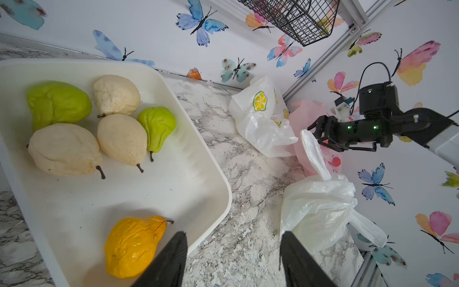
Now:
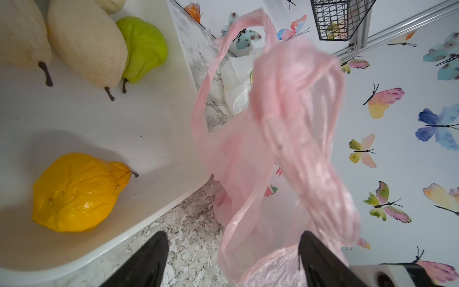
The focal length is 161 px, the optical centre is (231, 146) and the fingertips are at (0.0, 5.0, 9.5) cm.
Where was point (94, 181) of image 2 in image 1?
[136, 236]
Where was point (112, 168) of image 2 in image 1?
[149, 223]
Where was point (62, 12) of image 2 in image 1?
[103, 131]
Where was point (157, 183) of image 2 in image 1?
[190, 224]
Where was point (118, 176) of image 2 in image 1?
[155, 227]
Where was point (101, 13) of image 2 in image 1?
[124, 120]
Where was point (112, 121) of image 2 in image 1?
[147, 185]
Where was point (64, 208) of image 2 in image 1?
[121, 260]
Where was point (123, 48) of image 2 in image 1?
[142, 134]
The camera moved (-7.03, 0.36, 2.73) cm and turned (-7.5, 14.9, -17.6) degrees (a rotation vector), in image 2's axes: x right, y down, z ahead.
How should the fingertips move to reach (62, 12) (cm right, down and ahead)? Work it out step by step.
Same point in image 1: (103, 131)
Lens distortion: small
Corrected for the turn = (103, 131) rotated by (7.5, -14.9, 17.6) degrees = (26, 41)
Shift in x = 26 - 62 = -36 px
Pixels from centre = 26 - 231 = -205 px
Depth = (focal length · move right - pixels from centre · move ahead) / shift = (161 · (-7.03) - (-205) · 2.73) / (-36) = (-1131.83 - (-559.65)) / (-36) = -572.18 / (-36) = 15.9 cm
Right of the camera ≈ -16.8 cm
Down from the camera ≈ -12.4 cm
From the fingertips = (right, down, depth) - fingertips = (-16.8, -12.4, 15.9) - (0.0, 5.0, 9.5) = (-16.8, -17.4, 6.4) cm
Between the fingers? no
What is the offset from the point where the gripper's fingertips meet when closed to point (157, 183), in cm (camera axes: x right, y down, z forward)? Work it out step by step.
Same point in image 1: (190, 224)
Lens distortion: small
Corrected for the turn = (190, 224) rotated by (7.5, -14.9, 17.6) degrees = (124, 184)
Shift in x = 124 - 157 = -33 px
Pixels from centre = 124 - 231 = -107 px
Depth = (focal length · move right - pixels from centre · move ahead) / shift = (161 · (-7.03) - (-107) · 2.73) / (-33) = (-1131.83 - (-292.11)) / (-33) = -839.72 / (-33) = 25.4 cm
Right of the camera ≈ -11.7 cm
Down from the camera ≈ 5.5 cm
From the fingertips = (right, down, depth) - fingertips = (-11.7, 5.5, 25.4) - (0.0, 5.0, 9.5) = (-11.7, 0.5, 15.9) cm
Between the fingers? no
